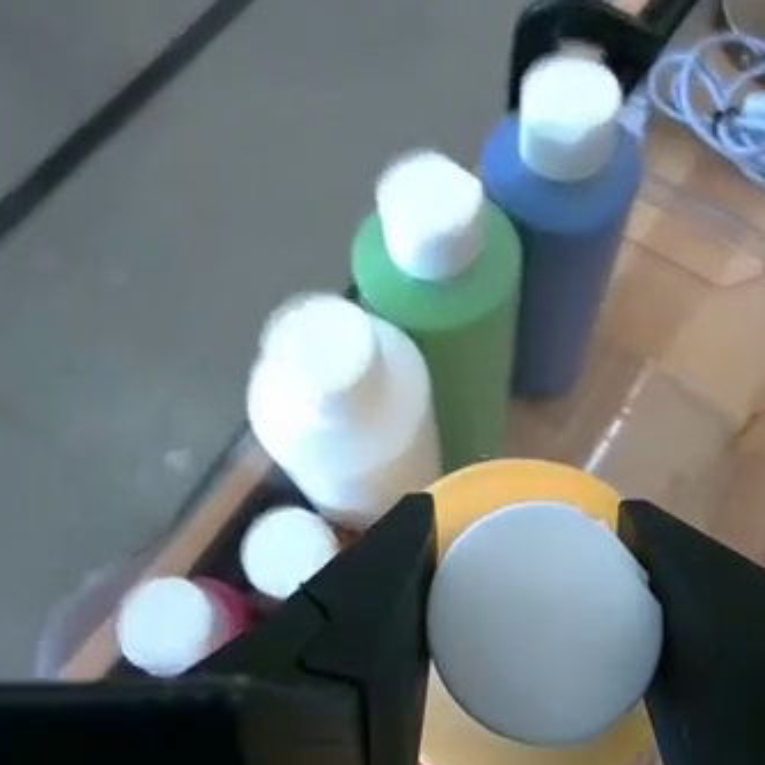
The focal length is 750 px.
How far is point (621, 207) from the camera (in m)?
0.226
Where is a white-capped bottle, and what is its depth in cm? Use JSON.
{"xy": [343, 426], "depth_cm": 18.5}
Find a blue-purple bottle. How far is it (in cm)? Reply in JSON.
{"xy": [561, 155], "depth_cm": 20.7}
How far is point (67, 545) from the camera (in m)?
1.208
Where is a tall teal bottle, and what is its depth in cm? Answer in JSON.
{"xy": [435, 251], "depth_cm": 19.4}
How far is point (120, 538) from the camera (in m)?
1.209
